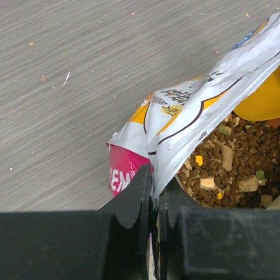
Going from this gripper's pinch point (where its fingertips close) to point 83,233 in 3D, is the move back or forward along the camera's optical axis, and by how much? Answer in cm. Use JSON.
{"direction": "back", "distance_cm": 11.3}

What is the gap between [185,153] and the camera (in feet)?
0.346

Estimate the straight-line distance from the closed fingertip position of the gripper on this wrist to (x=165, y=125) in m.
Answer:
0.038

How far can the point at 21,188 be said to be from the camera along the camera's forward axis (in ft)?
1.247

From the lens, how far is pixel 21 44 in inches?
16.30

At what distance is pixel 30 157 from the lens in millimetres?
388

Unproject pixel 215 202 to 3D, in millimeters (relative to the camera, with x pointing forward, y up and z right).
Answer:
(352, -89, 108)

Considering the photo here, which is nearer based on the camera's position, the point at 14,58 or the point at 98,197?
the point at 98,197

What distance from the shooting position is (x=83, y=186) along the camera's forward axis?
38.3cm

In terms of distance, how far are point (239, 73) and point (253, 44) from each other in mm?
17

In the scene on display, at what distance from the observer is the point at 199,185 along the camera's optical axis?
1.156 feet

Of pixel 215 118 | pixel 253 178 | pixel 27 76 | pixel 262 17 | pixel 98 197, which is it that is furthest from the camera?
pixel 262 17

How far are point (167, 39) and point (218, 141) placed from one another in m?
0.195

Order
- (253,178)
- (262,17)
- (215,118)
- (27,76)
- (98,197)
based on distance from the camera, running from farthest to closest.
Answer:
1. (262,17)
2. (27,76)
3. (98,197)
4. (253,178)
5. (215,118)

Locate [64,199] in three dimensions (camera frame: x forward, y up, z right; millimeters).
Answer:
(379, -88, -110)

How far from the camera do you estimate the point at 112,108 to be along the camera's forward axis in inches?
15.84

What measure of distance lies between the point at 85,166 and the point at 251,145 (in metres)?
0.248

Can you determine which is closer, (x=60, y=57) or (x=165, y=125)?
(x=165, y=125)

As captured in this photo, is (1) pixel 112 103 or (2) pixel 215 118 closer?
(2) pixel 215 118

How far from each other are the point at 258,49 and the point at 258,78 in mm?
17

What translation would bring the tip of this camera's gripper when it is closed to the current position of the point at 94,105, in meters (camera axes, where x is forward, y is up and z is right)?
(0.253, 0.072, -0.079)

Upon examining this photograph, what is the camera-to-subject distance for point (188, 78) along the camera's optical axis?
413 mm

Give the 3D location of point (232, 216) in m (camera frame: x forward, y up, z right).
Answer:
(0.033, -0.010, 0.013)

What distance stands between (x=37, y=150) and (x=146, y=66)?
215mm

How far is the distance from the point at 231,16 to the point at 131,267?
0.477m

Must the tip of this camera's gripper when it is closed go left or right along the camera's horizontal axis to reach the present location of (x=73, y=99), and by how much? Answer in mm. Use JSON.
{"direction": "left", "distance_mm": 111}

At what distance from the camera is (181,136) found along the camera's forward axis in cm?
11.1
